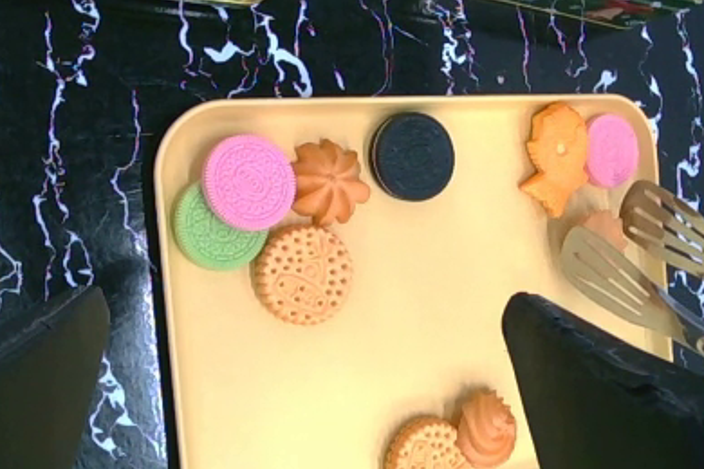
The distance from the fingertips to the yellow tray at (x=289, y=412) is 204 millimetres.
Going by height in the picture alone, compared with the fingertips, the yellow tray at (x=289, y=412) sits lower.
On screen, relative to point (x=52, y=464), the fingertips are higher.
